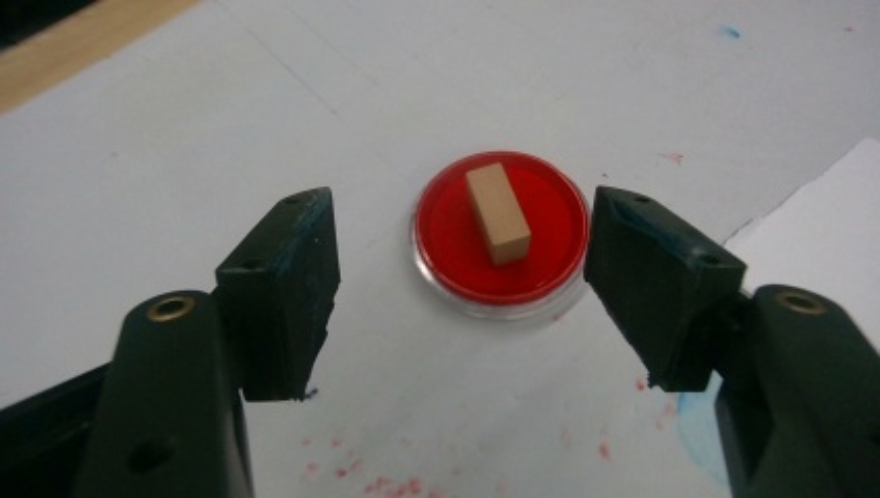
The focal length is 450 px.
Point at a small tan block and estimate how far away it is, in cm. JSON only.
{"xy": [497, 214], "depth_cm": 17.3}
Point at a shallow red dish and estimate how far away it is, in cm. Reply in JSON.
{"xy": [453, 247], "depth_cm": 19.6}
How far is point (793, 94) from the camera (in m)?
0.229
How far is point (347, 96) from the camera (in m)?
0.258
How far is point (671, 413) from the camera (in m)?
0.171
